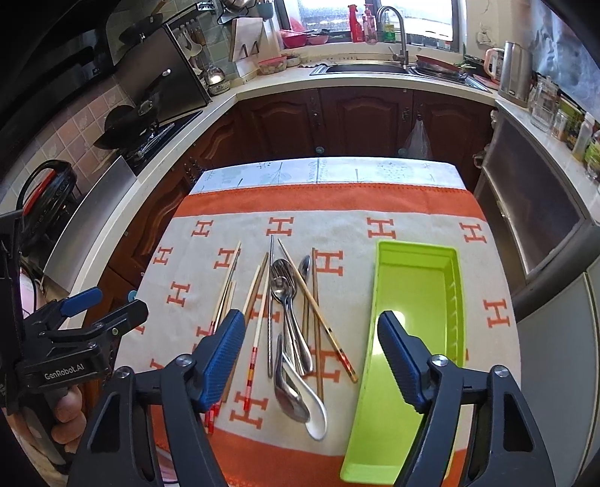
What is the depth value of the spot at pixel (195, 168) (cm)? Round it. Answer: ~65 centimetres
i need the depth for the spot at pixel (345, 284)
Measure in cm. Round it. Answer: ~32 centimetres
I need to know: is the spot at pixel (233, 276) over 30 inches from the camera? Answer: no
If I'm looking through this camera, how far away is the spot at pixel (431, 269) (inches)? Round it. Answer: ~12 inches
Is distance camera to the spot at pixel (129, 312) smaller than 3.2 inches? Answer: no
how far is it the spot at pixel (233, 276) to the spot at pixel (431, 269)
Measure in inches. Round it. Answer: ~12 inches
